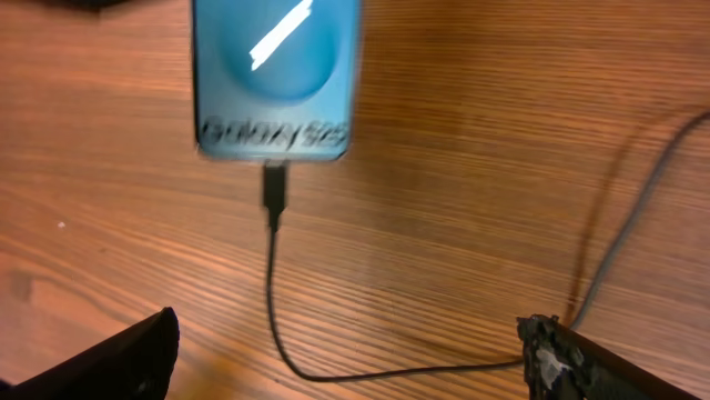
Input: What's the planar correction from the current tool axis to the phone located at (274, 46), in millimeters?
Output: left by 30 millimeters and up by 67 millimeters
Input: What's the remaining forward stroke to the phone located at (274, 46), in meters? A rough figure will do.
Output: 0.08 meters
